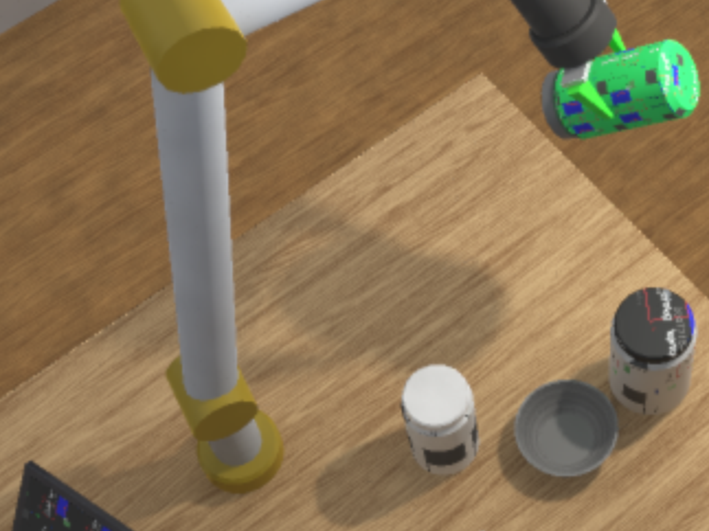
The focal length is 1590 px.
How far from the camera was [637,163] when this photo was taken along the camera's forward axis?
288.0 centimetres

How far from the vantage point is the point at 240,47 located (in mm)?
1107

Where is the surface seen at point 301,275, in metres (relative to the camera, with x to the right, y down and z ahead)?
(-0.057, 0.011, 1.800)

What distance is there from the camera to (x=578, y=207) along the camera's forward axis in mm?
1797

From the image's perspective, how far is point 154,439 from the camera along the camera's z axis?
172.9 cm

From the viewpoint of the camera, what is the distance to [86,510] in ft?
5.011

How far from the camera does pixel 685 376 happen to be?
5.284ft

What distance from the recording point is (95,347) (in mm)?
1790

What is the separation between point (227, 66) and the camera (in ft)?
3.670

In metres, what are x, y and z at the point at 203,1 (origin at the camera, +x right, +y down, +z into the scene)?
(-0.101, -0.179, 1.092)
